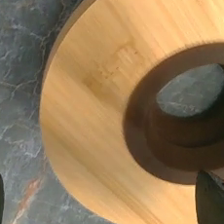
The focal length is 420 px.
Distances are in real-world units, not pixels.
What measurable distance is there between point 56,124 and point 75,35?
33 mm

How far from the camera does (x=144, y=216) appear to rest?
0.580 ft

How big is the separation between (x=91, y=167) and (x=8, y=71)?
49 mm

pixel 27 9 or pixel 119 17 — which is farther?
pixel 27 9

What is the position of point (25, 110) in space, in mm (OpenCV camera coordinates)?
(-36, -1, 173)

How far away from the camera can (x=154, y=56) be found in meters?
0.14

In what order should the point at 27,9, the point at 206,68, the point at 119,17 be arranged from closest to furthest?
the point at 119,17
the point at 27,9
the point at 206,68

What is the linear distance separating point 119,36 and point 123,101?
0.077 feet

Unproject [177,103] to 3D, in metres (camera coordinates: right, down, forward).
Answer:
(0.028, -0.003, 0.179)

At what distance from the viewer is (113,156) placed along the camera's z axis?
15.7cm

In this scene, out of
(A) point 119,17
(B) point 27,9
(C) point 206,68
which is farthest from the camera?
(C) point 206,68

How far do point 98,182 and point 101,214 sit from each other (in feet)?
0.06

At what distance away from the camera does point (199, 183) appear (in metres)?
0.14

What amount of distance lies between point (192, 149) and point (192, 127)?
0.037ft

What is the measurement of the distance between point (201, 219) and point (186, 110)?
5.6cm

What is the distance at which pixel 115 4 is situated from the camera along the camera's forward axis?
12.7cm

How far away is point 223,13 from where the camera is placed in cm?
13.2

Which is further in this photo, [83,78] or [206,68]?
[206,68]

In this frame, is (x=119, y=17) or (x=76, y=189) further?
(x=76, y=189)

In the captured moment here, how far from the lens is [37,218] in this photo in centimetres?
20.7

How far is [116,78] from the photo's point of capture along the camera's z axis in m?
0.14

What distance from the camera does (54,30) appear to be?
156 millimetres

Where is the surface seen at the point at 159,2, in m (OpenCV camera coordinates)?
(0.014, -0.033, 0.128)
